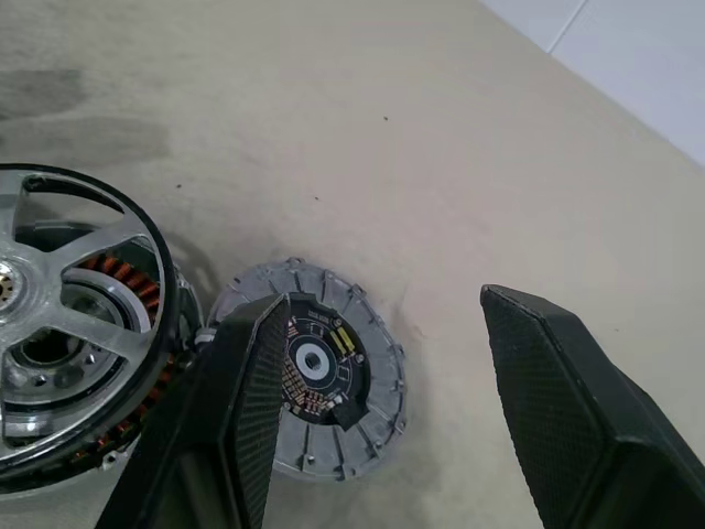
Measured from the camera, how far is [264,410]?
0.075m

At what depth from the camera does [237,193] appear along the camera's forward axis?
9.46 inches

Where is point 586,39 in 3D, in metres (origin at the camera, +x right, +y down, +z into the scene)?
(0.294, -0.277, 0.523)

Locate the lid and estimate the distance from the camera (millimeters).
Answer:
(321,381), 176 millimeters

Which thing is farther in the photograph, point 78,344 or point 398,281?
point 398,281

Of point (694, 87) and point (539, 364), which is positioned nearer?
point (539, 364)

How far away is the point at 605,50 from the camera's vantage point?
0.514 m

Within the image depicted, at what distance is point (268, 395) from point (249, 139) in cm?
22.0

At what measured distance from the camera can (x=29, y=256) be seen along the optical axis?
0.412 feet

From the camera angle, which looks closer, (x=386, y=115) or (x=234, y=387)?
(x=234, y=387)

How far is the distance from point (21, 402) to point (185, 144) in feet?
0.538

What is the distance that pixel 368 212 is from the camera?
264 millimetres

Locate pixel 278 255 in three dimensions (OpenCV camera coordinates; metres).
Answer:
(-0.035, -0.005, 0.223)

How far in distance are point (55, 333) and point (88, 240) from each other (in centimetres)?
3.2

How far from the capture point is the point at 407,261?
249 millimetres

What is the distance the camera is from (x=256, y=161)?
0.850 feet

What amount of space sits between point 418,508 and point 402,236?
144 mm

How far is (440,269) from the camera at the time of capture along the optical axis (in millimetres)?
253
